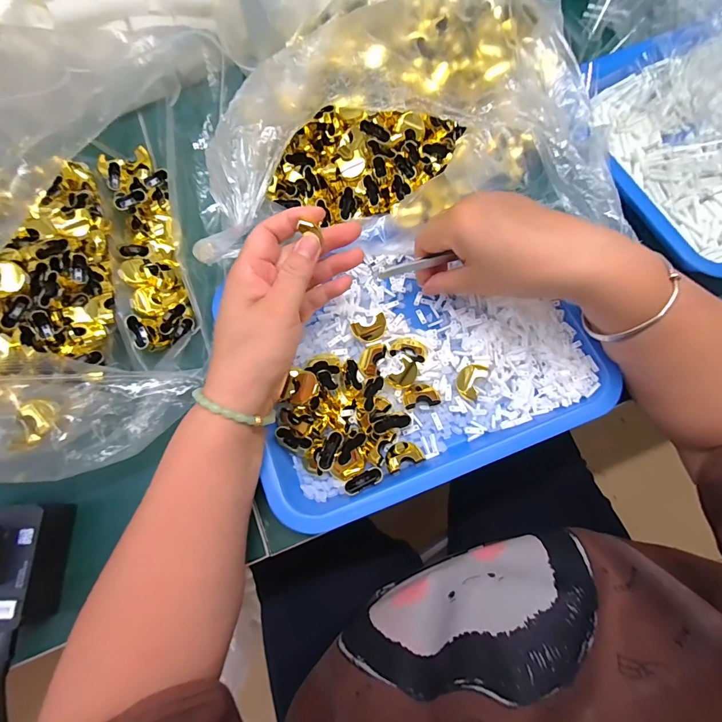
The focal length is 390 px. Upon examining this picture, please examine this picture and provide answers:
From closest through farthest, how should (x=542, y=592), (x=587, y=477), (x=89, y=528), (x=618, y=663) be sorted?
(x=618, y=663), (x=542, y=592), (x=89, y=528), (x=587, y=477)

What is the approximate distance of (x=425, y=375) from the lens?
320 millimetres

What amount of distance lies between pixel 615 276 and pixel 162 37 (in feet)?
1.365

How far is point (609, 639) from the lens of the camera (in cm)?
23.3

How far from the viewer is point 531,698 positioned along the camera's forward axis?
0.702 ft

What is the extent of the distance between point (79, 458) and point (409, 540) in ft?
1.583

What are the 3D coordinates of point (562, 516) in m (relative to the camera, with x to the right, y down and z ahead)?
(0.289, 0.224, 0.555)

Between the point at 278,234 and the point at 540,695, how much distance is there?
32.1 cm

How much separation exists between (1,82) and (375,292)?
382 mm

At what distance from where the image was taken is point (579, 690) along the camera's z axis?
0.696 ft

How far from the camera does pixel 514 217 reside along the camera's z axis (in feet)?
0.819

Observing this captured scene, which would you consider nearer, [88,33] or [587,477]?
[88,33]

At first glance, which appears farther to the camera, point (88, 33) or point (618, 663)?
point (88, 33)

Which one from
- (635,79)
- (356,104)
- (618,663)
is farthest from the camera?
(635,79)

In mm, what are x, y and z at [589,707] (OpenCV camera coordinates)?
(121, 184, 205)

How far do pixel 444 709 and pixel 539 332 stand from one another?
0.260m

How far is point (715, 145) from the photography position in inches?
15.16

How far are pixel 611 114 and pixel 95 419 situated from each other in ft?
1.799

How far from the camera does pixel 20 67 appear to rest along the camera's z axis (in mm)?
350

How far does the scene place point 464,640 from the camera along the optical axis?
23.5cm

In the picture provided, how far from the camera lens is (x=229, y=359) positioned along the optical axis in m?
0.238

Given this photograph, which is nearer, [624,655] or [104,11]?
[624,655]

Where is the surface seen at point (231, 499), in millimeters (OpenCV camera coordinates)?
(-83, 89, 248)
